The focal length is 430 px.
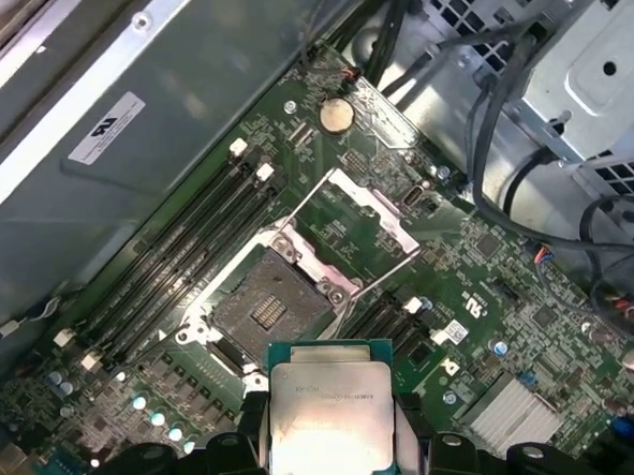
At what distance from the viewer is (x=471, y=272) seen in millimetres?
266

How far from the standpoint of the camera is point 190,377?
0.256 metres

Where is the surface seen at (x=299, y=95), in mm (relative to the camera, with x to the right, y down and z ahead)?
(-10, -85, 257)

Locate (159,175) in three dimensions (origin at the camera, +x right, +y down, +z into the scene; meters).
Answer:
(-0.081, -0.032, 0.217)

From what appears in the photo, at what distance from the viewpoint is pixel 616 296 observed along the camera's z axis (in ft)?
0.882

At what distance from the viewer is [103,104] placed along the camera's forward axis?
130 mm

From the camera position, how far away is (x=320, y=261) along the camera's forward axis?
25.2 centimetres

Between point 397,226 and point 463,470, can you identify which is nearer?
point 463,470

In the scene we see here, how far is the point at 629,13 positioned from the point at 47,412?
364mm

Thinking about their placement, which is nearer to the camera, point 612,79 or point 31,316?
point 612,79

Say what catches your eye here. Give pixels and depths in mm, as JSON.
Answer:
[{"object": "finned heatsink", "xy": [512, 413], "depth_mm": 260}, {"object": "motherboard", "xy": [502, 306], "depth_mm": 268}, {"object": "coin battery", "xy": [338, 114], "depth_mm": 253}, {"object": "cpu cover", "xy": [351, 191], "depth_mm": 259}]

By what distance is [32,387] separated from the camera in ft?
0.820

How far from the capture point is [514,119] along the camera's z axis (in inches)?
10.96

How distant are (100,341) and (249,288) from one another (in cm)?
9.3

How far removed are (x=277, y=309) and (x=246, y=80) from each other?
0.130 metres

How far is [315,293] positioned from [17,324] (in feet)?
0.524

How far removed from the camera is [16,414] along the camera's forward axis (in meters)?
0.249

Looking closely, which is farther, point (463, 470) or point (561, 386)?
point (561, 386)
